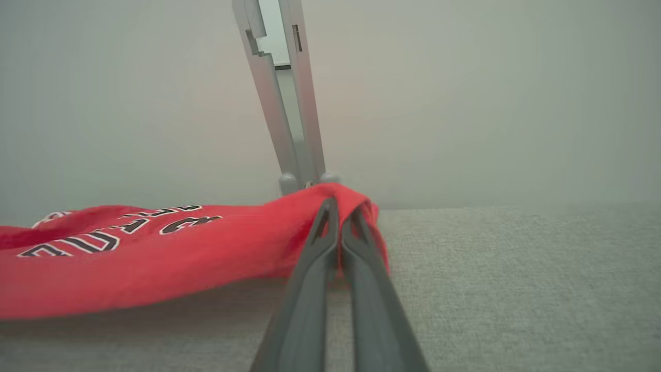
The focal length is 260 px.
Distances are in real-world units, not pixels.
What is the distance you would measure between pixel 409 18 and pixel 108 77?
20.19 inches

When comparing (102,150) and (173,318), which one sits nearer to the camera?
(173,318)

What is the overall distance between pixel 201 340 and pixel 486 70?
18.97 inches

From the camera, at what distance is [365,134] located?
461 mm

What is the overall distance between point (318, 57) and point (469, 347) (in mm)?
395

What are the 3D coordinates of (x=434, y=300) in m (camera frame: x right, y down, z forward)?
(0.071, 0.079, 0.170)

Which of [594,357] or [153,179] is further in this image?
[153,179]

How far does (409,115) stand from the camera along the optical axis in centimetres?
43.4

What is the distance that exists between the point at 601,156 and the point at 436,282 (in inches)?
20.87

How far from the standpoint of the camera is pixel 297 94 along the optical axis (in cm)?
43.2

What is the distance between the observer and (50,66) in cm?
42.8

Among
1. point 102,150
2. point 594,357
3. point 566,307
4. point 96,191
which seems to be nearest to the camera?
point 594,357

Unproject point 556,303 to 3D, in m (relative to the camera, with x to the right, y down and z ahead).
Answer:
(0.150, 0.079, 0.160)

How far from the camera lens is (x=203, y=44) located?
0.40m

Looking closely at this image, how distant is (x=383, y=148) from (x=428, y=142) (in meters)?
0.08

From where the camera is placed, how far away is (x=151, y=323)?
0.18m

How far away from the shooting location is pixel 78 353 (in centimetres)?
16.0

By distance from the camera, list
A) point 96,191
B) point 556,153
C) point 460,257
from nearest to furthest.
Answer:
point 460,257, point 556,153, point 96,191

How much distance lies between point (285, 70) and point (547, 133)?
468mm

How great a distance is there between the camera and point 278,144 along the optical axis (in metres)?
0.49

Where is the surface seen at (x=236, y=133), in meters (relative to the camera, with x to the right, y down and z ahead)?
(-0.176, -0.097, 0.486)

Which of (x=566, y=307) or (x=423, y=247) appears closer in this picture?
(x=566, y=307)

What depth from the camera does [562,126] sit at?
427 millimetres
